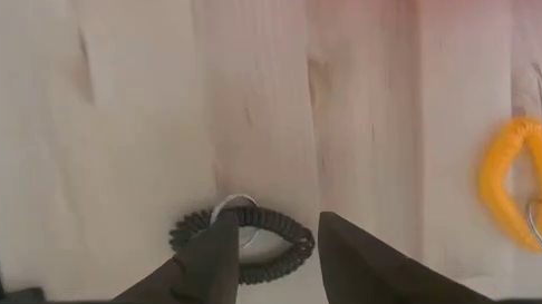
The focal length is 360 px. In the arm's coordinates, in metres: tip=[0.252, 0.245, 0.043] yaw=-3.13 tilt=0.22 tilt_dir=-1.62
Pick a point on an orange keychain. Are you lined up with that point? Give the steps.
Orange keychain: pixel (524, 196)
Spot straight below the gripper: (268, 187)
Gap right in the picture ≈ 0.128 m
Gap up in the picture ≈ -0.005 m
Picture right, in the arm's axes = (cos(yaw), sin(yaw)) = (cos(-3.13), sin(-3.13)) = (-1.000, -0.012)
Picture up, in the arm's axes = (-sin(yaw), cos(yaw)) = (0.012, -1.000)
Move = gap right · picture right + gap up · picture up = 0.128 · (-1.000, -0.012) + (-0.005) · (0.012, -1.000) = (-0.128, 0.003) m
Target = tip + move = (0.252, 0.245) + (-0.128, 0.003) = (0.124, 0.248) m
Length of the move = √((-0.128)² + 0.003²) = 0.128 m
Lined up (within 0.02 m)? 0.128 ≥ 0.02, so no
